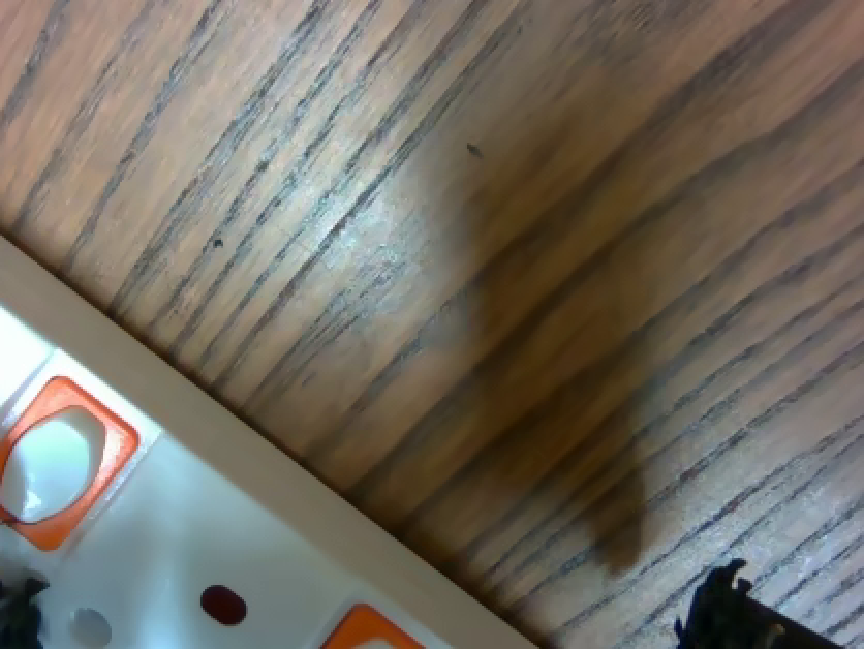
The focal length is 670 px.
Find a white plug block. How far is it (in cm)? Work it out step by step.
Pixel: (52, 461)
Endpoints: (7, 510), (96, 420)
Span in pixels = √((96 − 7)² + (510 − 420)²) = 127 px
Actual span ≈ 1.8 cm
Distance from the camera = focal length × actual span ÷ span in pixels = 670 × 1.8 ÷ 127 = 9.5 cm
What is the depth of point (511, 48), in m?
0.09
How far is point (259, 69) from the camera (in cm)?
9.8
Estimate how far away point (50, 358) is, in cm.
9.5
